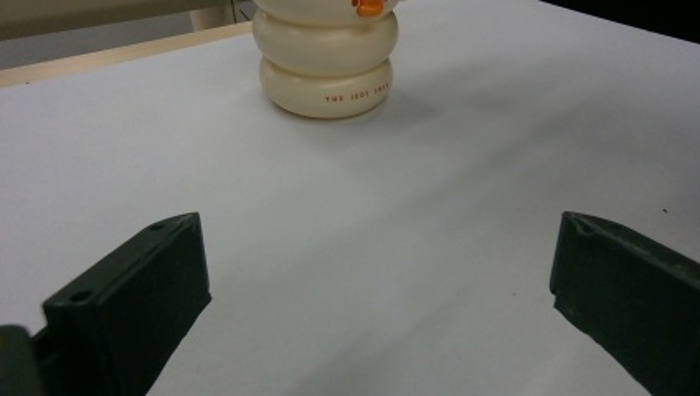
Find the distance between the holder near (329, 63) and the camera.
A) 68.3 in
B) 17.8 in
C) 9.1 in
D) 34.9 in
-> C
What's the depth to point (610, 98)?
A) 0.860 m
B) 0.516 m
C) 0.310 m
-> C
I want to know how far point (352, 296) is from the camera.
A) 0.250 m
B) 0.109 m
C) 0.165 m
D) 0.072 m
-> C
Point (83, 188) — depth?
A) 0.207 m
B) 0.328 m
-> A
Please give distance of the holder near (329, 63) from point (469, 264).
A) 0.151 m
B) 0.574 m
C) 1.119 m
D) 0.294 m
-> A
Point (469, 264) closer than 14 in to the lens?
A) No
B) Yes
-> B
